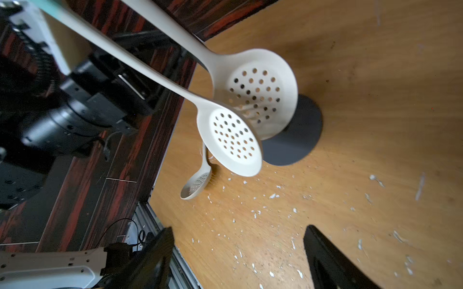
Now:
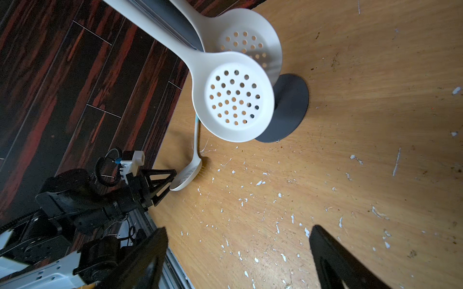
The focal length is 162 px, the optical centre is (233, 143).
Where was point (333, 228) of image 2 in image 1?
[352, 249]
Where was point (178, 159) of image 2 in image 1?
[187, 164]
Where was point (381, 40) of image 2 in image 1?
[404, 55]
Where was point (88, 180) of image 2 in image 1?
moved
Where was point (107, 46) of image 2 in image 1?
hidden
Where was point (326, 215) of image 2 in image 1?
[344, 235]
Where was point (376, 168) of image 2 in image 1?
[397, 191]
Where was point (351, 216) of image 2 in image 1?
[371, 238]
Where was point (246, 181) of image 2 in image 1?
[258, 193]
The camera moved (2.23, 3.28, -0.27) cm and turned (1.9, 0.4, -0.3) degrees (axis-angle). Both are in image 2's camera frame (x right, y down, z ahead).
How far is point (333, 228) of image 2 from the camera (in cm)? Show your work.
In image 1: (352, 249)
Lens distortion: small, but non-square pixels can throw off triangulation
Depth ~ 20.6 cm
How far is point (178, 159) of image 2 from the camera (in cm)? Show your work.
In image 1: (187, 164)
Lens distortion: small
Corrected for the turn = (187, 164) rotated by (-1.9, -0.4, 0.3) degrees = (185, 169)
Disparity in y = 169 - 159 = 10 px
Pixels from centre = 169 - 143 = 26 px
Depth = (focal length * move down - pixels from centre * move ahead) / disparity = (162 * 3.28 - 26 * (-0.27)) / 10 = (531.36 - (-7.02)) / 10 = 538.38 / 10 = 53.8 cm
